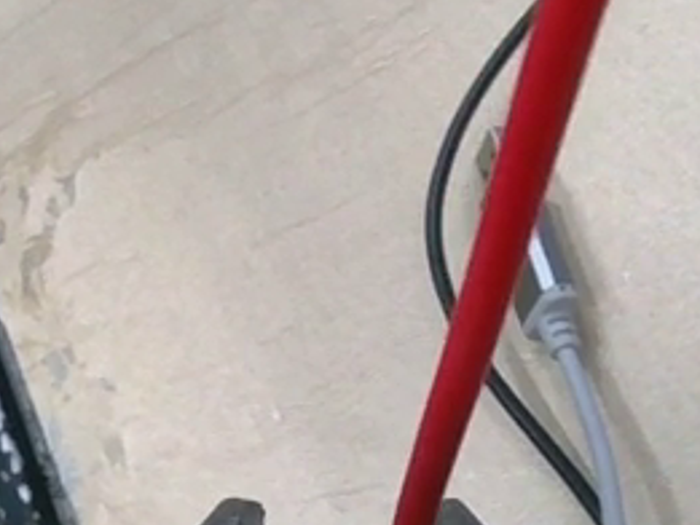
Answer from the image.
foreground pick, the spot at 12,156 vs the spot at 105,475 = spot at 105,475
range to the spot at 366,362 (centimetres) = 27.1
range the spot at 12,156 to the spot at 140,354 (centimetres) = 9.6
measured depth of the spot at 140,354 (centimetres) = 30.9
estimated depth of the spot at 84,154 (centimetres) = 35.2
